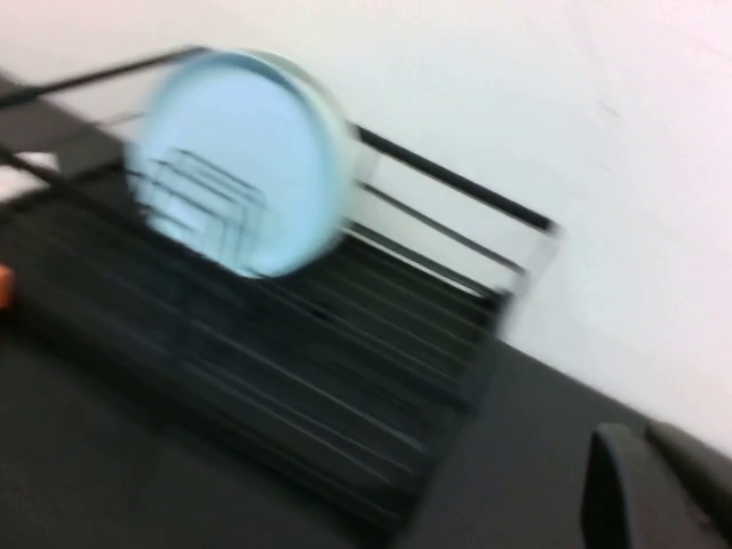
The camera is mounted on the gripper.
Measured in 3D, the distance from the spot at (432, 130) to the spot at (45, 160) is 356 millimetres.
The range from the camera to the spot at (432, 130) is 661 millimetres.
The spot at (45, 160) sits 632 millimetres from the camera.
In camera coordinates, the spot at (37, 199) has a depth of 589 millimetres.
